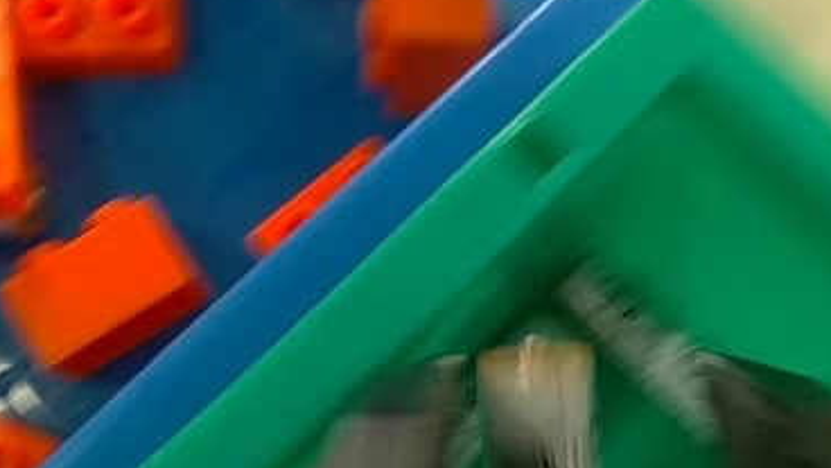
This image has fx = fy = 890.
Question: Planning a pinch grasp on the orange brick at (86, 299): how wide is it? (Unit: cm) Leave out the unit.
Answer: 2

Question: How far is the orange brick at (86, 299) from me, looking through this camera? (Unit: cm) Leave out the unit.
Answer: 15

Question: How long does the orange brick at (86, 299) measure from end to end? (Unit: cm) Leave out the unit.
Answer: 3

